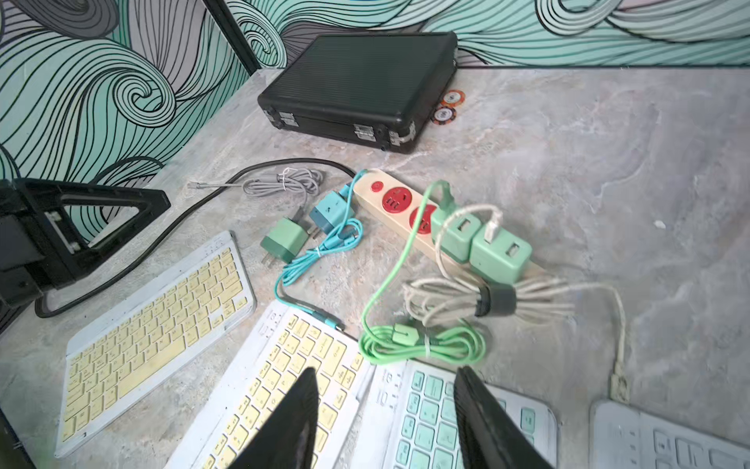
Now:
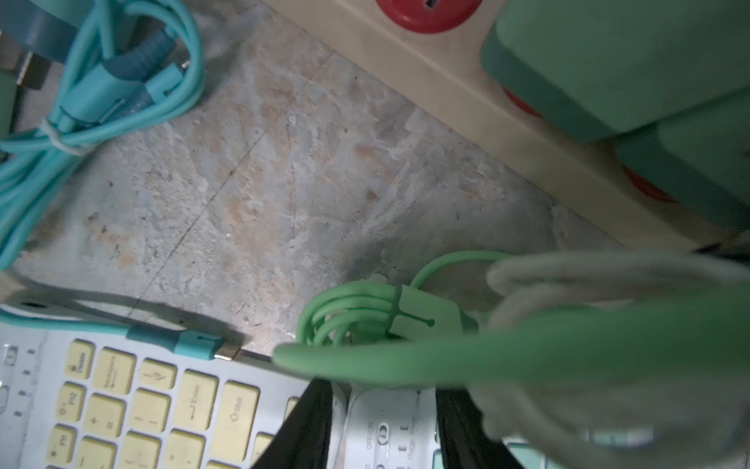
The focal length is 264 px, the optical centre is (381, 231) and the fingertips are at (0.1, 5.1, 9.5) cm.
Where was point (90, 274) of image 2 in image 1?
[304, 295]
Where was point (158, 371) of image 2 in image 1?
[315, 330]
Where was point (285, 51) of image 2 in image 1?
[384, 234]
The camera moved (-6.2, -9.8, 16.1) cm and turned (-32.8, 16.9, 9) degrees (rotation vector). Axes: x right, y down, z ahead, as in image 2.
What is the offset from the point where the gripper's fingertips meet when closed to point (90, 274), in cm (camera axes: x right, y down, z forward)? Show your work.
Match in image 1: (304, 295)
Lens distortion: small, but non-square pixels can throw off triangulation
Estimated depth ≈ 10.8 cm
Right of the camera = (x − centre x) × depth ÷ focal length = (90 − 381) × 10.8 ÷ 264 = -11.9 cm
Down from the camera = (y − centre y) × depth ÷ focal length = (274 − 231) × 10.8 ÷ 264 = 1.8 cm
Offset = (right, down, depth) − fingertips = (-11.9, 1.8, 10.8) − (0.1, 5.1, 9.5) = (-12.0, -3.3, 1.3) cm
Would the fingertips close on that exact spot? no
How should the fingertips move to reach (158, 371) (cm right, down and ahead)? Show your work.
Match in image 1: (315, 330)
Lens distortion: small
With the camera's turn undone = (315, 330) rotated by (32.8, -16.9, -9) degrees = (234, 192)
Parallax in y = 192 − 371 = -179 px
Pixels from centre = 192 − 231 = -39 px
Depth = (focal length × move down − pixels from centre × move ahead) ÷ parallax = (264 × (-9.8) − (-39) × 16.1) ÷ (-179) = (-2587.2 − (-627.9)) ÷ (-179) = -1959.3 ÷ (-179) = 10.9 cm
Right of the camera ≈ -9.3 cm
Down from the camera ≈ 5.4 cm
Offset = (right, down, depth) − fingertips = (-9.3, 5.4, 10.9) − (0.1, 5.1, 9.5) = (-9.4, 0.3, 1.4) cm
Would the fingertips close on that exact spot? no
